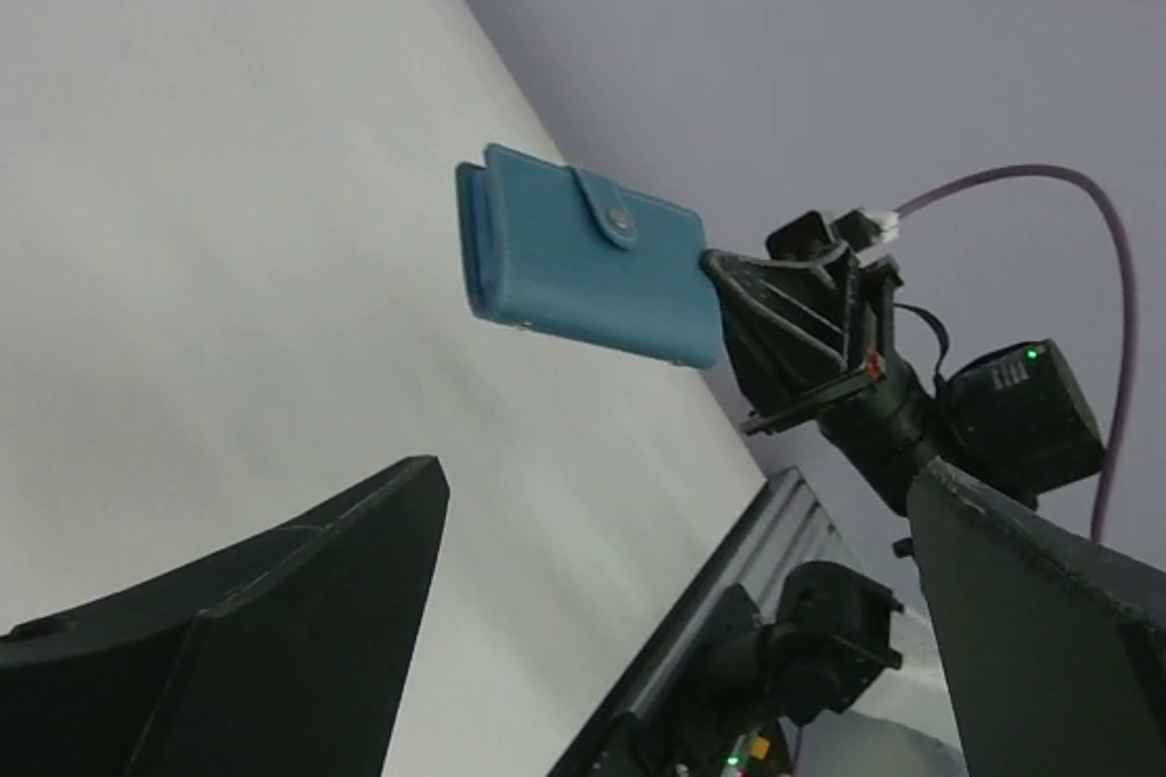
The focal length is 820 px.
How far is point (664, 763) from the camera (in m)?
0.53
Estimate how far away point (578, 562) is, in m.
0.57
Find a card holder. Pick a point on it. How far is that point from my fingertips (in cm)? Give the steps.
Where the fingertips would meet: at (671, 481), depth ≈ 14.9 cm
Card holder: at (574, 258), depth ≈ 30.5 cm
Forward = object depth - fingertip depth = 30.5 - 14.9 = 15.6 cm
Right of the fingertips ≈ -3.5 cm
Down from the fingertips ≈ -6.3 cm
Total distance = √(forward² + right² + down²) = √(15.6² + (-3.5)² + (-6.3)²) = 17.2 cm
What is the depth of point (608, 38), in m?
0.80
